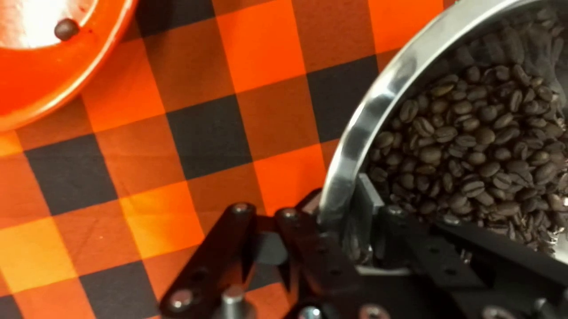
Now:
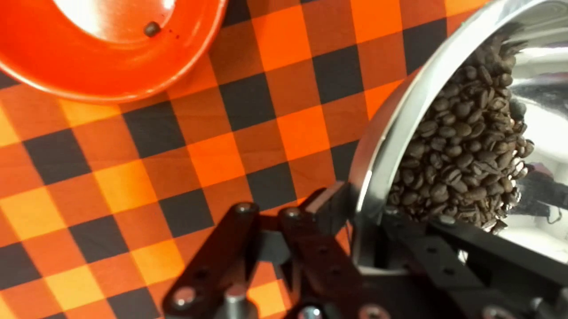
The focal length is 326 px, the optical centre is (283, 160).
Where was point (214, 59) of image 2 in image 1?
[159, 74]
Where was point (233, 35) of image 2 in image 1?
[187, 40]
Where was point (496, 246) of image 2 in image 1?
on the gripper
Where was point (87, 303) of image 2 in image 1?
out of view
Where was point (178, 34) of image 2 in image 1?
[97, 34]
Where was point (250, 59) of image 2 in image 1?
[214, 76]
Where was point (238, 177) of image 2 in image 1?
[195, 247]
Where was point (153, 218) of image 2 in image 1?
[71, 302]
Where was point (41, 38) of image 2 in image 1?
out of view
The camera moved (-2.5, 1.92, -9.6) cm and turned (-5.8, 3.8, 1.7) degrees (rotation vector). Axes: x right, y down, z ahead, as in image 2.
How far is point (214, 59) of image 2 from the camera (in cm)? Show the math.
Same point in image 1: (159, 74)
Lens distortion: small
With the camera's turn undone = (159, 74) rotated by (5.8, -3.8, -1.7) degrees = (126, 39)
Parallax in x = 126 − 214 = -88 px
Pixels from centre = 126 − 283 = -157 px
Depth = (focal length × move right − pixels from centre × move ahead) / parallax = (326 × (-2.5) − (-157) × (-9.6)) / (-88) = (-815 − 1507.2) / (-88) = -2322.2 / (-88) = 26.4 cm
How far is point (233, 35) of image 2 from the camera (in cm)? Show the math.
Same point in image 1: (187, 40)
Lens distortion: small
With the camera's turn undone = (187, 40) rotated by (5.8, -3.8, -1.7) degrees = (154, 1)
Parallax in x = 154 − 233 = -79 px
Pixels from centre = 154 − 283 = -129 px
Depth = (focal length × move right − pixels from centre × move ahead) / parallax = (326 × (-2.5) − (-129) × (-9.6)) / (-79) = (-815 − 1238.4) / (-79) = -2053.4 / (-79) = 26.0 cm
